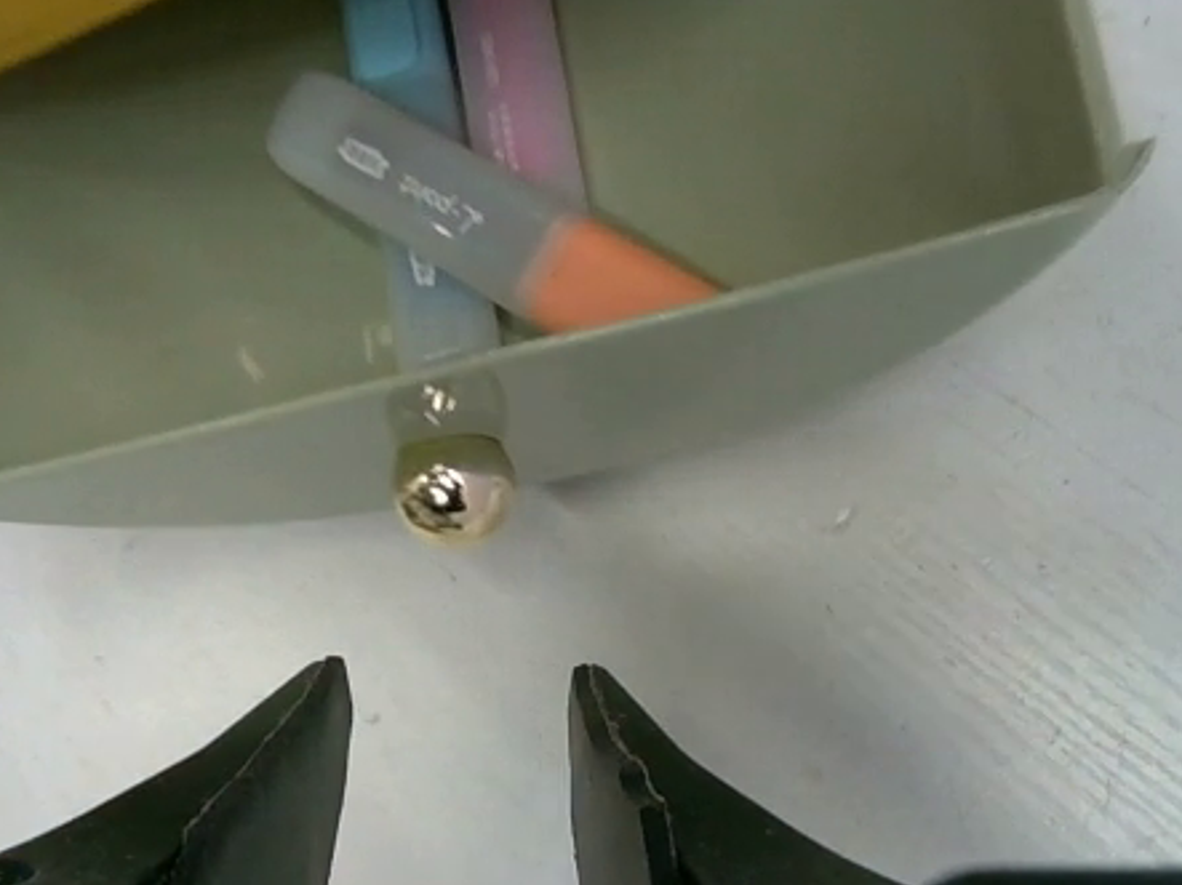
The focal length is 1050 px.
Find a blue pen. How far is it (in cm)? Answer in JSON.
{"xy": [396, 25], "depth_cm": 23.6}
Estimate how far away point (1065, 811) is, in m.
0.198
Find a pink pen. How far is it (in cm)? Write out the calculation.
Position in the image: (518, 118)
Opposite edges: (460, 71), (560, 54)
Apparent span = sqrt((560 - 460)^2 + (71 - 54)^2) = 101 px
Actual span: about 2.2 cm
Distance from the camera = focal length * actual span / apparent span = 1050 * 2.2 / 101 = 22.9 cm
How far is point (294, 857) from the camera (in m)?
0.112
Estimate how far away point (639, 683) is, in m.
0.233
